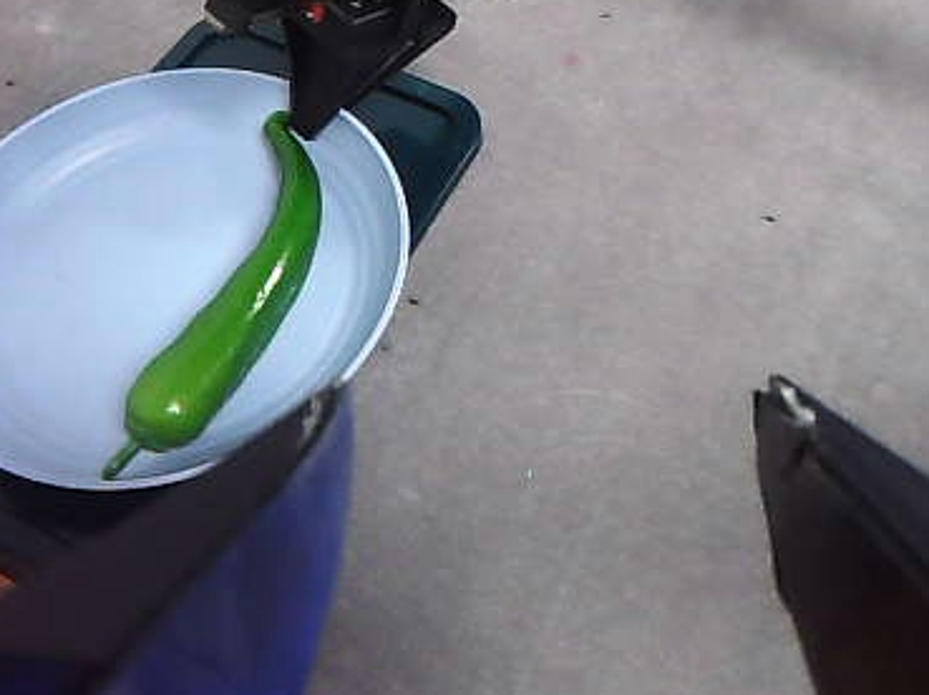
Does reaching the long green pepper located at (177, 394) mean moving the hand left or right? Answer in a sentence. Measured against the claw, the long green pepper located at (177, 394) lies left.
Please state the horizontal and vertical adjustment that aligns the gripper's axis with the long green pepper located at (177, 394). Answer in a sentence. Aligning the claw with the long green pepper located at (177, 394) in gripper coordinates takes 5.8 in to the left and 6.2 in down.
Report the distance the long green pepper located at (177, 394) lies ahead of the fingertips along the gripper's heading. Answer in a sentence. Ignoring sideways offset, the long green pepper located at (177, 394) is ahead of the fingertips along the tool axis by 10.7 in.
